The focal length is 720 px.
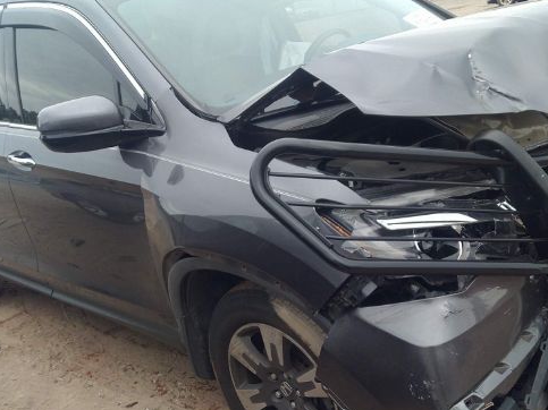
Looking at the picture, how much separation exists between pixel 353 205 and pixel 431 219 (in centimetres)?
23

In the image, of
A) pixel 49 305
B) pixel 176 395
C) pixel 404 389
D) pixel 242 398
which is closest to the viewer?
pixel 404 389

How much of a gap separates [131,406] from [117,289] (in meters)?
0.64

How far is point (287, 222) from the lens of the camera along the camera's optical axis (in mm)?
1949

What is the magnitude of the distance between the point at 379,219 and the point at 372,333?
1.12 ft

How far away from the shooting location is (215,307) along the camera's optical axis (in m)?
2.76

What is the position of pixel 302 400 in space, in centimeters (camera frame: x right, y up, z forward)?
(10, -70, 254)

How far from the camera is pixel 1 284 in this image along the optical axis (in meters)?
5.32

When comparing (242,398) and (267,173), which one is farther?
(242,398)

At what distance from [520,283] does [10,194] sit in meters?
2.61

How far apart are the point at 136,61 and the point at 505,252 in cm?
163

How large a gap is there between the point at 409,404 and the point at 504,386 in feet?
0.97

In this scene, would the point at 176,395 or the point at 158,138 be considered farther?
the point at 176,395

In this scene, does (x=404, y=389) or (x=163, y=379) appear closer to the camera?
(x=404, y=389)

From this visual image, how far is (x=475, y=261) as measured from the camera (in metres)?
1.99

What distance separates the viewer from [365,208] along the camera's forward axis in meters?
2.05

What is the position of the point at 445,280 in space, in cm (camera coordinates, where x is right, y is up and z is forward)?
(49, -22, 204)

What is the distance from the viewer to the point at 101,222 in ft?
10.1

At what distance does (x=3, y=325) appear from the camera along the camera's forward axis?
4732mm

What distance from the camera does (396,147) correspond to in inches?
79.1

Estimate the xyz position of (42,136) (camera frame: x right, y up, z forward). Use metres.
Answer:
(-0.84, 0.25, 2.65)

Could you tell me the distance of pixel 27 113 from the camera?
3580 millimetres

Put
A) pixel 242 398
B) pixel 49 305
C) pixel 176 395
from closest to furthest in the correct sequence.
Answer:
pixel 242 398
pixel 176 395
pixel 49 305
